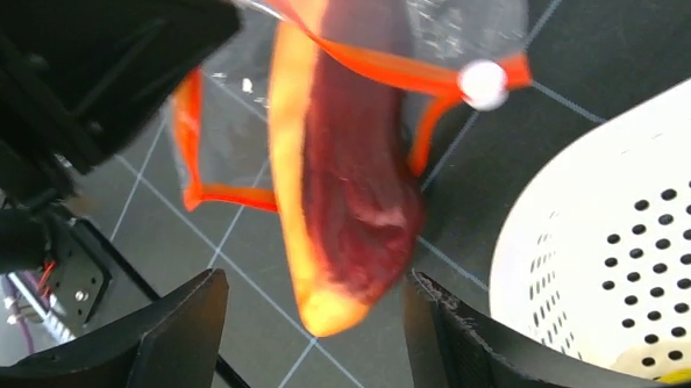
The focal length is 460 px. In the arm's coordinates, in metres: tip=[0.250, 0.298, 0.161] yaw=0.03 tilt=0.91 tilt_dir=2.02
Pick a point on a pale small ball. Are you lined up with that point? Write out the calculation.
Pale small ball: at (483, 79)
Going straight down, the gripper lands at: (407, 247)
Offset right in the image ≈ 0.044 m
Offset up in the image ≈ 0.073 m
Image right, in the arm's axes = (cos(yaw), sin(yaw)) = (cos(0.03), sin(0.03)) = (1.000, 0.030)
Image up, in the arm's axes = (-sin(yaw), cos(yaw)) = (-0.030, 1.000)
Move = offset right × image right + offset up × image up = 0.044 × (1.000, 0.030) + 0.073 × (-0.030, 1.000) = (0.042, 0.074) m
New position = tip + move = (0.250, 0.298) + (0.042, 0.074) = (0.292, 0.372) m
Length of the move = √(0.042² + 0.074²) = 0.085 m
Lined up (within 0.02 m)? 0.085 ≥ 0.02, so no
